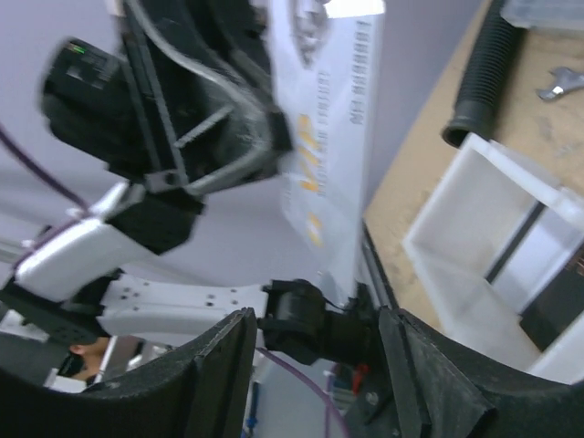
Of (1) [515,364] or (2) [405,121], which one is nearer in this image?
(1) [515,364]

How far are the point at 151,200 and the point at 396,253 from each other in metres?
0.359

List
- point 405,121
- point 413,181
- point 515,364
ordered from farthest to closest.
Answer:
1. point 405,121
2. point 413,181
3. point 515,364

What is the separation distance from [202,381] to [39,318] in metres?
0.477

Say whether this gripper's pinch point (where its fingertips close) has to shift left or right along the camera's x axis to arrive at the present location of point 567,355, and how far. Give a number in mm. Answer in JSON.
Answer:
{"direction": "right", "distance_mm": 152}

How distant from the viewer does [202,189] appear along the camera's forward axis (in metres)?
0.189

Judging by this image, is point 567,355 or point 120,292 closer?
point 567,355

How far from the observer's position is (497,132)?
16.63 inches

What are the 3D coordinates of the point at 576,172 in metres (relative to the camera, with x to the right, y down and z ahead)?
(0.232, -0.038, 0.303)

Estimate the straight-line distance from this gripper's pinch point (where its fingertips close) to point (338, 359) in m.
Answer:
0.390

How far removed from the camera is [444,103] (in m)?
0.566

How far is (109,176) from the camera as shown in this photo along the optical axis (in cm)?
71.8

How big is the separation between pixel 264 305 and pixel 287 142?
372mm

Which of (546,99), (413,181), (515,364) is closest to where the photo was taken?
(515,364)

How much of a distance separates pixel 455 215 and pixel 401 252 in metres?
0.196

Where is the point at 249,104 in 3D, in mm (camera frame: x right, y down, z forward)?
(-15, -41, 144)

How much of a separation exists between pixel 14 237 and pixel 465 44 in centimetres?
86.7

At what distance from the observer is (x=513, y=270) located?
0.323 metres

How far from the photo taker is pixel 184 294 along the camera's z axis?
0.497 m

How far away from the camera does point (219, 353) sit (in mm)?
91

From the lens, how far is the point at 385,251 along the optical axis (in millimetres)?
588

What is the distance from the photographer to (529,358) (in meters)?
0.268

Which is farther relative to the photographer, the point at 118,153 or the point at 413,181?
the point at 413,181

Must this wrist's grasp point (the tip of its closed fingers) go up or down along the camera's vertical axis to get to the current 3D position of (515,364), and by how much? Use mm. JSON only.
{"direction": "down", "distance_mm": 62}

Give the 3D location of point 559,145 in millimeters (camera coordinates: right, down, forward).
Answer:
(237, -65, 329)

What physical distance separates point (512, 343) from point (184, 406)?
0.281 m

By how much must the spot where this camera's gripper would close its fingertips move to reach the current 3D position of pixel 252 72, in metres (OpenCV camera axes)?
(-0.026, -0.098, 0.019)
